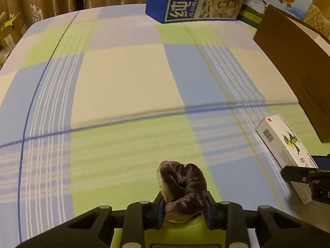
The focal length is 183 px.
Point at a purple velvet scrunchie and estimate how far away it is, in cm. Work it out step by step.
Pixel: (183, 183)
Endpoints: (178, 161), (189, 220)
Size in pixels = sqrt((189 - 178)^2 + (220 - 161)^2) = 60 px
True size: about 4.7 cm
Depth = focal length * true size / size in pixels = 183 * 4.7 / 60 = 14.3 cm
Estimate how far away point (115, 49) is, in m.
0.272
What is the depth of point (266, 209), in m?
0.092
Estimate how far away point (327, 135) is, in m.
0.254
